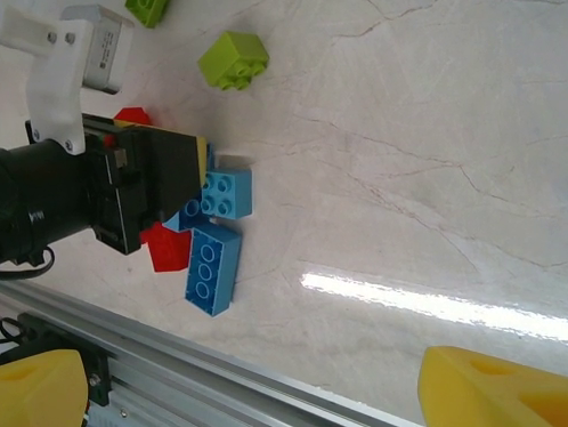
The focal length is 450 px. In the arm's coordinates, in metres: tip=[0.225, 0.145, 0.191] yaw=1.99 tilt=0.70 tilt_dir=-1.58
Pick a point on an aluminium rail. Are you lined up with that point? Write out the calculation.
Aluminium rail: pixel (260, 367)
Going straight down, the gripper lands at: (459, 213)
Gap right in the picture ≈ -0.138 m
Gap up in the picture ≈ -0.140 m
Picture right, in the arm's axes = (cos(yaw), sin(yaw)) = (cos(1.99), sin(1.99)) = (-0.407, 0.913)
Picture up, in the arm's axes = (-sin(yaw), cos(yaw)) = (-0.913, -0.407)
Move = gap right · picture right + gap up · picture up = -0.138 · (-0.407, 0.913) + (-0.140) · (-0.913, -0.407) = (0.184, -0.069) m
New position = tip + move = (0.225, 0.145) + (0.184, -0.069) = (0.409, 0.076) m
Length of the move = √(0.184² + (-0.069)²) = 0.197 m
Lined up (within 0.02 m)? 0.197 ≥ 0.02, so no
